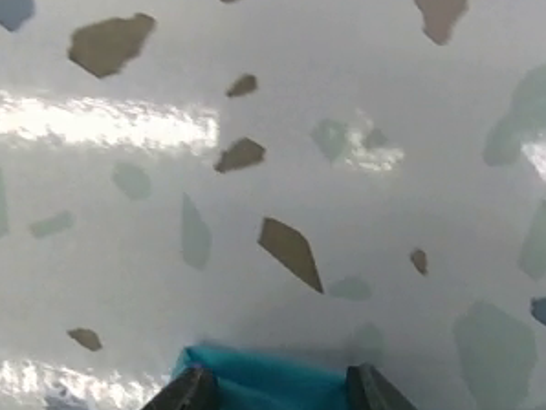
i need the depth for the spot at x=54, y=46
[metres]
0.156
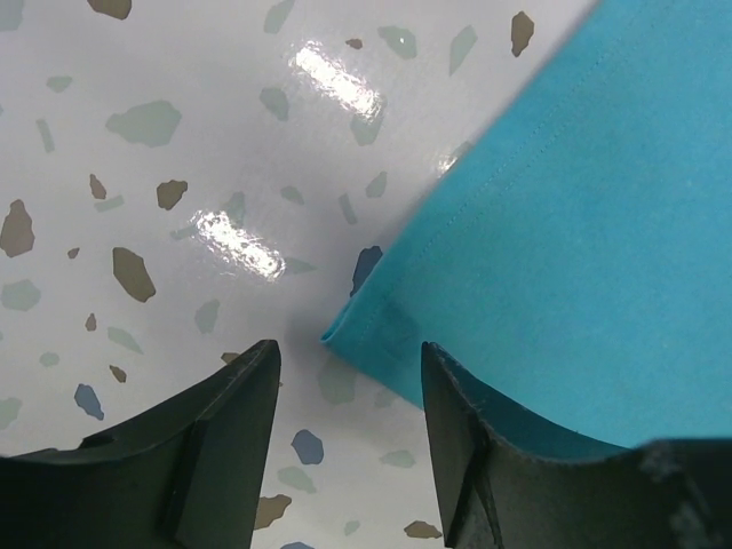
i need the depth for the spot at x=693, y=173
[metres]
0.147
